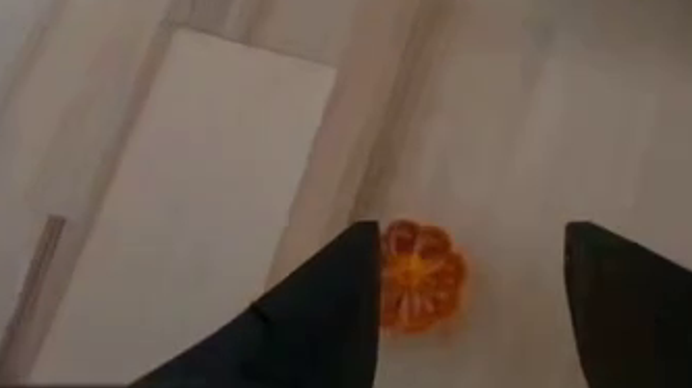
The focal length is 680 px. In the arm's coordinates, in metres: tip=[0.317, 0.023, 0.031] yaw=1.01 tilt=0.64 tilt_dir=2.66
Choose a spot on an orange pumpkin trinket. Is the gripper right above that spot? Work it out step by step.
Orange pumpkin trinket: at (418, 276)
Going straight down, the gripper lands at: (484, 279)
Error right in the picture: about -0.013 m
Error up in the picture: about 0.000 m
Picture right, in the arm's axes = (cos(yaw), sin(yaw)) = (cos(1.01), sin(1.01)) = (0.532, 0.847)
Picture up, in the arm's axes = (-sin(yaw), cos(yaw)) = (-0.847, 0.532)
Move = error right * picture right + error up * picture up = -0.013 * (0.532, 0.847) + 0.000 * (-0.847, 0.532) = (-0.007, -0.011) m
Goal = tip + move = (0.317, 0.023) + (-0.007, -0.011) = (0.310, 0.012) m
Distance to move = sqrt((-0.007)^2 + (-0.011)^2) = 0.013 m
Lined up (within 0.02 m)? 0.013 < 0.02, so yes
